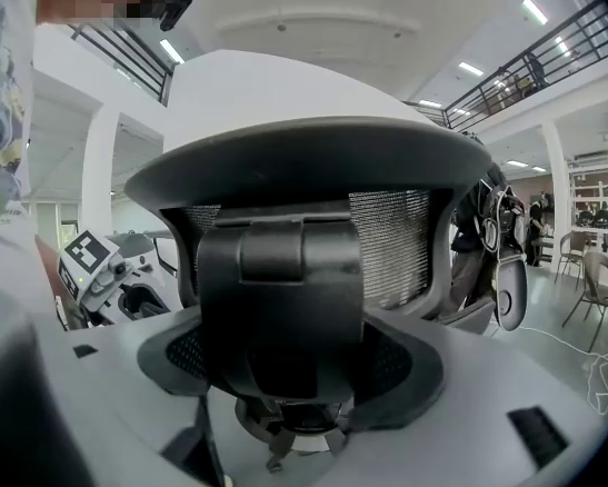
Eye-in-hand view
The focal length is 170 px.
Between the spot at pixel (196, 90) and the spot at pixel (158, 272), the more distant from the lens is the spot at pixel (196, 90).
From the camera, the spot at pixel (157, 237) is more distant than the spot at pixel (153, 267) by 26 centimetres.
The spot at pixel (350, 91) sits 153 centimetres from the camera.
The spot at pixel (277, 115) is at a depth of 153 centimetres.
